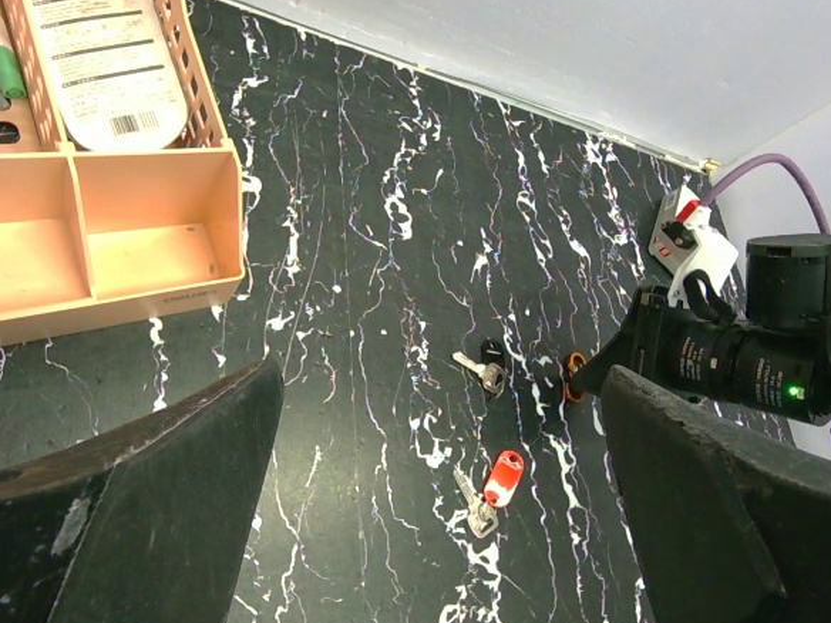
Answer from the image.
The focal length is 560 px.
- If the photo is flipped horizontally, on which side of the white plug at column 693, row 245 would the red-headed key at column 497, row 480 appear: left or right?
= right
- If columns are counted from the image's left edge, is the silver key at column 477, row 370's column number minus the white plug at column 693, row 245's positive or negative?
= negative
